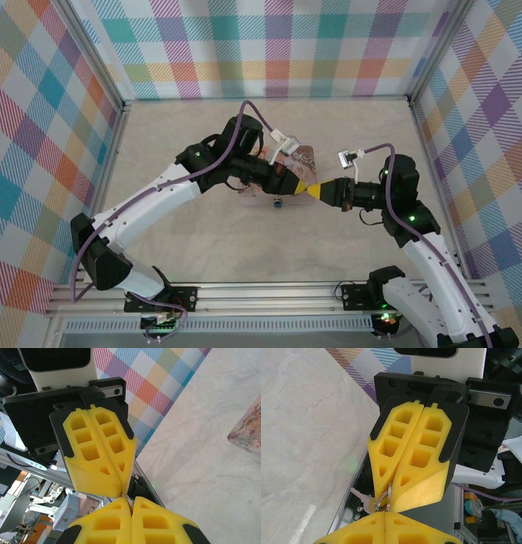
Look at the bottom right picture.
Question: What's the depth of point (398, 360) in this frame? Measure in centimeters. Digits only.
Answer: 58.8

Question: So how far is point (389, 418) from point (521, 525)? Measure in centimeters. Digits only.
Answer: 198.9

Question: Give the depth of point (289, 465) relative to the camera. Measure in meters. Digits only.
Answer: 0.362

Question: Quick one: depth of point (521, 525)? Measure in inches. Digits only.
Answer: 63.9

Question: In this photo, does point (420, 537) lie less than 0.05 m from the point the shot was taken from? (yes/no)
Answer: no

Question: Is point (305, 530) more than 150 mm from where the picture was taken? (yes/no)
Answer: yes

